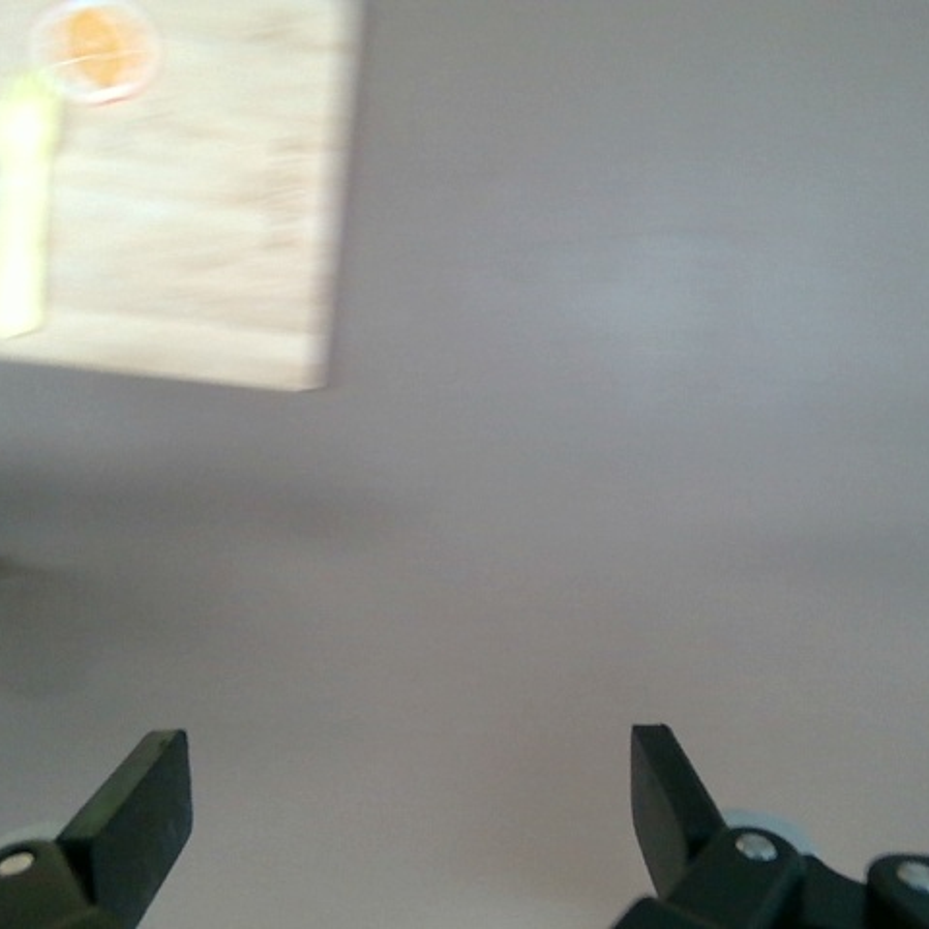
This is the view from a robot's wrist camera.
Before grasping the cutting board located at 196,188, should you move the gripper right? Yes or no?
no

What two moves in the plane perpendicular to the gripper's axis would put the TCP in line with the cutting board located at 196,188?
left 0.150 metres, then up 0.196 metres

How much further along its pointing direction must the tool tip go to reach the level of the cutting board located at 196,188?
~0.323 metres

